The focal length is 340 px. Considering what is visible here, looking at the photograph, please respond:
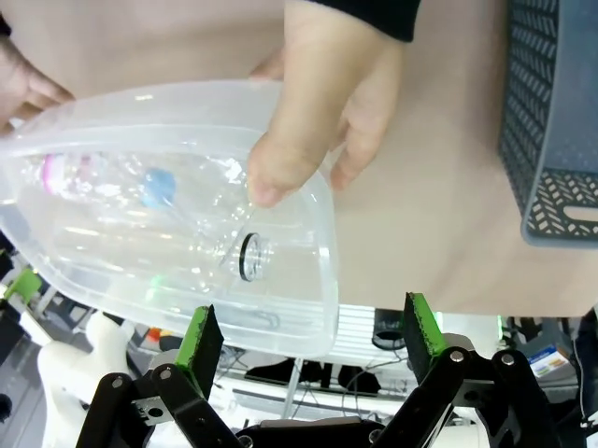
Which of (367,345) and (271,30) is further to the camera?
(367,345)

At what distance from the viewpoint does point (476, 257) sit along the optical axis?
0.421m

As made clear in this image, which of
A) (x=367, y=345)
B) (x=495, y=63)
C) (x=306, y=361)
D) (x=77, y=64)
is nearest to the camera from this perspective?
(x=495, y=63)

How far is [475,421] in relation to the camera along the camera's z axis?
47.3 centimetres

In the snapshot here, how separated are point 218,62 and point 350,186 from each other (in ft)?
0.678

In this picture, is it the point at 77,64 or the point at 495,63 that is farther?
the point at 77,64

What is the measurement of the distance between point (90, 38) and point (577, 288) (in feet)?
2.617

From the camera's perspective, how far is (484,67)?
268 mm

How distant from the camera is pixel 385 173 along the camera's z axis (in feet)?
1.222

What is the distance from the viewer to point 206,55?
0.319 meters

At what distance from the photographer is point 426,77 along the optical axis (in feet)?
0.954

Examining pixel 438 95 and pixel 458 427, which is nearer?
pixel 438 95

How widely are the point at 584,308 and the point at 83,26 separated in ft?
2.891

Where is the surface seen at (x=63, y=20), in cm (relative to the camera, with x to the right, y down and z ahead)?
(-30.9, -27.6, 30.1)

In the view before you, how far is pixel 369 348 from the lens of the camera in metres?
0.885

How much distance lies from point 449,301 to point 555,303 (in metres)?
0.200

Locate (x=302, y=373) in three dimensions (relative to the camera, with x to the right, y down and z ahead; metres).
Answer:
(0.009, 0.444, 0.995)

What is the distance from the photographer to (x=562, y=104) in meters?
0.261

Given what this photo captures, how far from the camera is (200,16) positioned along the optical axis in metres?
0.290

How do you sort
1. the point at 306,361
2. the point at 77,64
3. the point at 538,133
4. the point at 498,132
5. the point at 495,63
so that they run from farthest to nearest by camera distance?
the point at 306,361 → the point at 77,64 → the point at 498,132 → the point at 495,63 → the point at 538,133

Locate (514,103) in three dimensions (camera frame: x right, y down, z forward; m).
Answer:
(0.202, -0.120, 0.257)

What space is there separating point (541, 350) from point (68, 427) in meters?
1.870

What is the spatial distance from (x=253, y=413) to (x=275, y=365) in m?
0.265
